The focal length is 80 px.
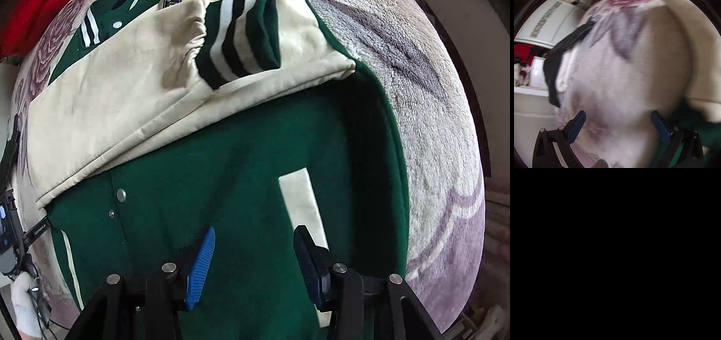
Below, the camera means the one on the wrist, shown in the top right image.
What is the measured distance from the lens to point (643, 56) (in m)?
0.129

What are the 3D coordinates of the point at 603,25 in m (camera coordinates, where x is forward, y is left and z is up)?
(0.215, 0.050, 0.226)

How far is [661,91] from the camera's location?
0.348 feet

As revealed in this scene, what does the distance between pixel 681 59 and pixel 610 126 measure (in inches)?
7.24

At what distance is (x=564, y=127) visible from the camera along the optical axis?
2.55 inches

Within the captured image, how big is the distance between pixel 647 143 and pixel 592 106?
0.500 ft

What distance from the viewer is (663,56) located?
0.349 ft

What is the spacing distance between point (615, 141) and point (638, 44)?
20.6 cm

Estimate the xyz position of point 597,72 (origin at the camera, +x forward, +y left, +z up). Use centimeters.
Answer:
(18.8, 4.9, 3.9)

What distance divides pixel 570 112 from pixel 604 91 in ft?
0.696

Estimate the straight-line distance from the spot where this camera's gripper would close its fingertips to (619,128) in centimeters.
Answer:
4.4

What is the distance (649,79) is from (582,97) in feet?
0.630

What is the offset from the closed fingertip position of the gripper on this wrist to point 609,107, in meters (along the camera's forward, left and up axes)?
(0.030, 0.016, -0.005)

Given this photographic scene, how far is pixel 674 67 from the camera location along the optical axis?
0.096 m

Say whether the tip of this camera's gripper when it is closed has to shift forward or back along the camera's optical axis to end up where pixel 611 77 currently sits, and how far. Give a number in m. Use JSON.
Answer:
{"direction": "forward", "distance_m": 0.034}

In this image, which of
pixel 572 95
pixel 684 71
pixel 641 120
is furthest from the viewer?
pixel 572 95

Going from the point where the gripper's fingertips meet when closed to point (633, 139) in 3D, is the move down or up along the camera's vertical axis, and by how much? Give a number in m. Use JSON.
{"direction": "down", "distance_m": 0.058}

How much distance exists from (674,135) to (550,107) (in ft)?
8.309

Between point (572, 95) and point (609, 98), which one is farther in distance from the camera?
point (572, 95)

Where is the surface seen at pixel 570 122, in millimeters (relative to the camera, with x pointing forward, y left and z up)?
(76, 54, -39)

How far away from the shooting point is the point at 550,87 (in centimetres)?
28.3

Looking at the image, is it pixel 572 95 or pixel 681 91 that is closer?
pixel 681 91

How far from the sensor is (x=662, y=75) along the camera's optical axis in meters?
0.107

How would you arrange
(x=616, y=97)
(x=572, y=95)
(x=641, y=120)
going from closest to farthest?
(x=641, y=120) → (x=616, y=97) → (x=572, y=95)

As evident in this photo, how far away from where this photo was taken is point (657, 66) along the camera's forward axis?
4.42 inches

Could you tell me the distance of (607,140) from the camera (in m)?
0.155

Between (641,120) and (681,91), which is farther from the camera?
(641,120)
